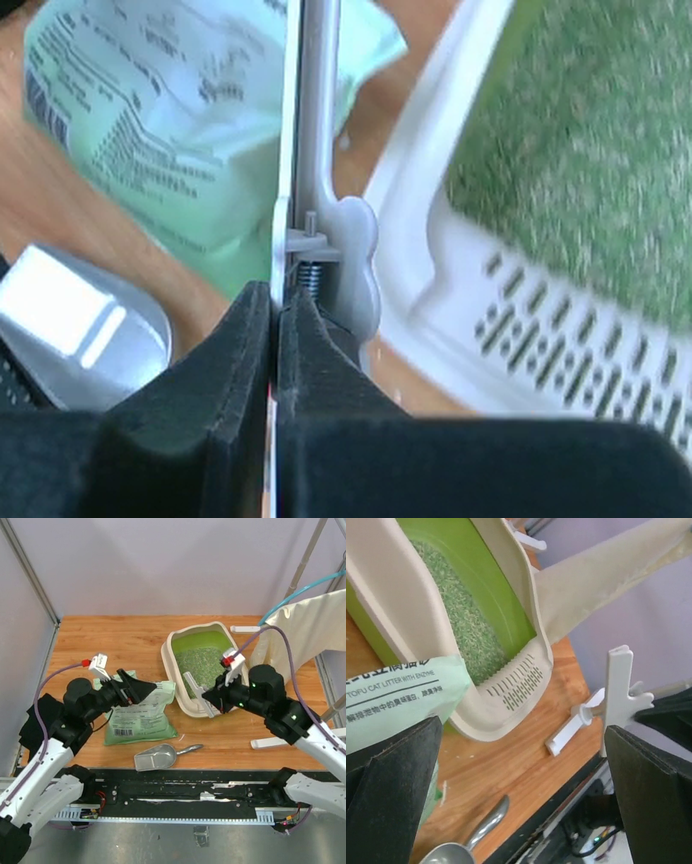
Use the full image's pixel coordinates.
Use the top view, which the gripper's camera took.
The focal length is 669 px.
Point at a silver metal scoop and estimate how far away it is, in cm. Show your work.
Pixel: (74, 312)
Edge pixels: (26, 371), (125, 281)
Size in pixels = √((125 − 26)² + (371 − 281)²) = 134 px
True size ≈ 7.9 cm
Depth = focal length × true size ÷ size in pixels = 669 × 7.9 ÷ 134 = 39.4 cm
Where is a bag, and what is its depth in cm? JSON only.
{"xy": [158, 47], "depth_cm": 34.7}
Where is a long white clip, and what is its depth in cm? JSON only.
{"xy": [314, 118], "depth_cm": 15.1}
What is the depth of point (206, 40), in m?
0.315
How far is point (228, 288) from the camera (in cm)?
39.0
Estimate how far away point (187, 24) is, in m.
0.319
